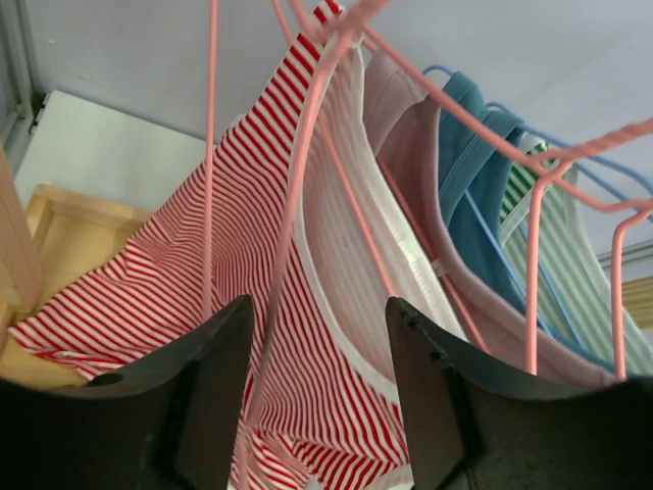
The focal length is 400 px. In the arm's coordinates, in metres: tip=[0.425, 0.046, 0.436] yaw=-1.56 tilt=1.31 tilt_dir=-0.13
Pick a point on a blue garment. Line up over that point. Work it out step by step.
Blue garment: at (472, 167)
Where the gripper would land: (160, 381)
Offset right in the image ≈ 0.148 m
Offset up in the image ≈ 0.135 m
Image right, in the arm's axes = (cos(yaw), sin(yaw)) = (cos(-1.56), sin(-1.56)) = (0.011, -1.000)
Image up, in the arm's axes = (-sin(yaw), cos(yaw)) = (1.000, 0.011)
Move = offset right · image right + offset up · image up = 0.148 · (0.011, -1.000) + 0.135 · (1.000, 0.011) = (0.137, -0.147) m
Goal = tip + move = (0.425, 0.046) + (0.137, -0.147) = (0.562, -0.101) m
Length of the move = √(0.137² + (-0.147)²) = 0.201 m
Lined up before the move (within 0.02 m)? 0.201 ≥ 0.02, so no
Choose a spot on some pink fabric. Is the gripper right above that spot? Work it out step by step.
Pink fabric: at (400, 116)
Where the gripper would land: (160, 381)
Offset right in the image ≈ 0.072 m
Offset up in the image ≈ 0.142 m
Image right, in the arm's axes = (cos(yaw), sin(yaw)) = (cos(-1.56), sin(-1.56)) = (0.011, -1.000)
Image up, in the arm's axes = (-sin(yaw), cos(yaw)) = (1.000, 0.011)
Move = offset right · image right + offset up · image up = 0.072 · (0.011, -1.000) + 0.142 · (1.000, 0.011) = (0.143, -0.070) m
Goal = tip + move = (0.425, 0.046) + (0.143, -0.070) = (0.568, -0.024) m
Length of the move = √(0.143² + (-0.070)²) = 0.159 m
Lined up (within 0.02 m)? 0.159 ≥ 0.02, so no
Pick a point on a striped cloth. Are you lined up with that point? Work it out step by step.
Striped cloth: at (330, 426)
Where the gripper would land: (160, 381)
Offset right in the image ≈ 0.104 m
Offset up in the image ≈ -0.045 m
Image right, in the arm's axes = (cos(yaw), sin(yaw)) = (cos(-1.56), sin(-1.56)) = (0.011, -1.000)
Image up, in the arm's axes = (-sin(yaw), cos(yaw)) = (1.000, 0.011)
Move = offset right · image right + offset up · image up = 0.104 · (0.011, -1.000) + (-0.045) · (1.000, 0.011) = (-0.044, -0.104) m
Goal = tip + move = (0.425, 0.046) + (-0.044, -0.104) = (0.381, -0.058) m
Length of the move = √((-0.044)² + (-0.104)²) = 0.113 m
Lined up (within 0.02 m)? 0.113 ≥ 0.02, so no
